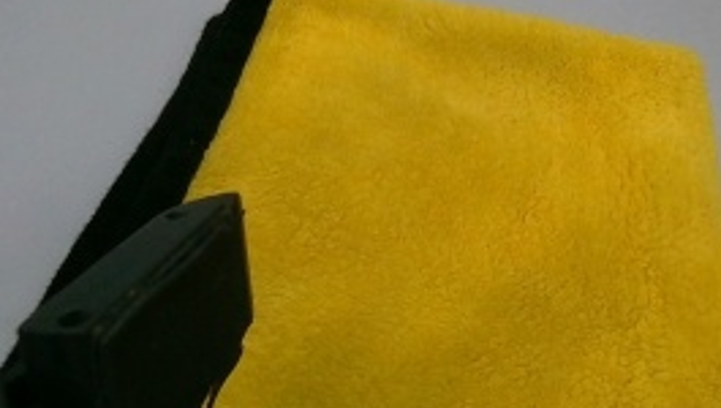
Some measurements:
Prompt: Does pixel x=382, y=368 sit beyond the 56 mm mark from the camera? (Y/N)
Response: Y.

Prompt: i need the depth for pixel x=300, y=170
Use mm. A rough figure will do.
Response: 161

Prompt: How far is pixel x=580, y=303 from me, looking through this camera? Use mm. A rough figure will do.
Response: 127

